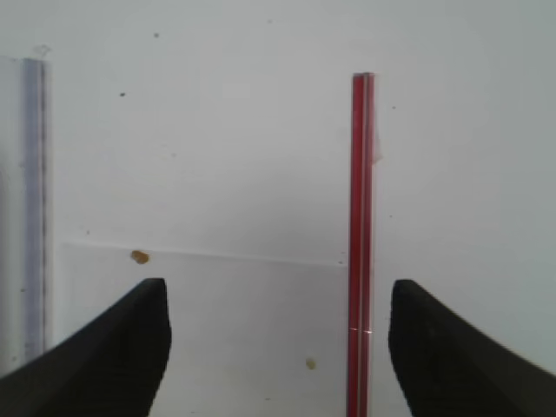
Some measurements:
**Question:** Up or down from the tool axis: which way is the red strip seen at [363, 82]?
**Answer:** Up.

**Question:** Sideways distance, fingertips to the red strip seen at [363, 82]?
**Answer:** Right 4.2 cm.

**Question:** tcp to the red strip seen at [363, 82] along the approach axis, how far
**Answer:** 11.7 cm.

